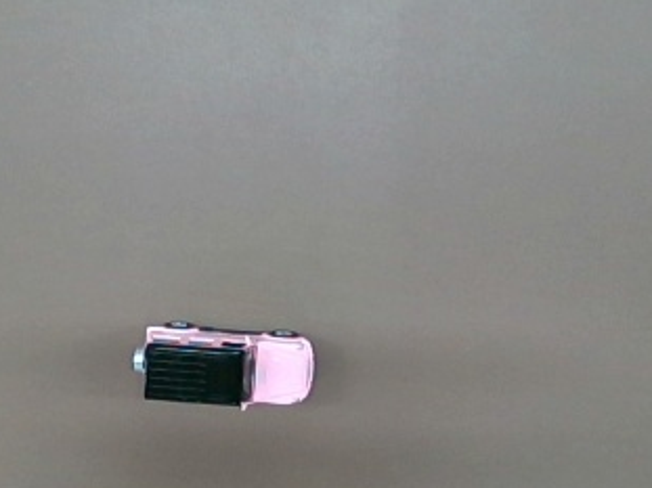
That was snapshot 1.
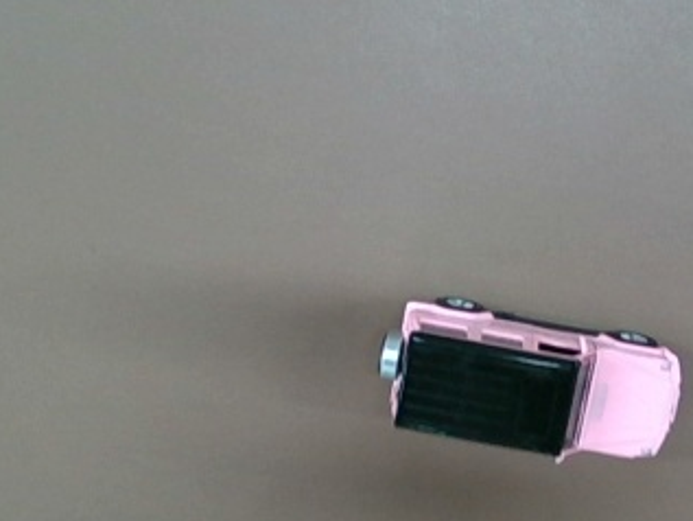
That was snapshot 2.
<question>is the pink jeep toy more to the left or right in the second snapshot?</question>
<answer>right</answer>
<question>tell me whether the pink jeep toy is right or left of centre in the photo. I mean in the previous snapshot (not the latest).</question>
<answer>left</answer>
